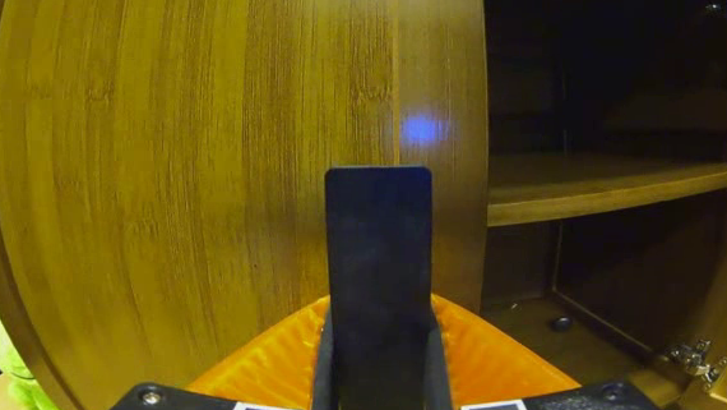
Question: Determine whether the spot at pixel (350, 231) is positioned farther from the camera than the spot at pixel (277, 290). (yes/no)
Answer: No.

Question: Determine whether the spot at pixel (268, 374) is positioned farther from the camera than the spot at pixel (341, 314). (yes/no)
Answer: No.

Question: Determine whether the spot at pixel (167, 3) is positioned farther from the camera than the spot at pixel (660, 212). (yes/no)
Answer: No.

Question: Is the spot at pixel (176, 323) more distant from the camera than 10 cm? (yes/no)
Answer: Yes.

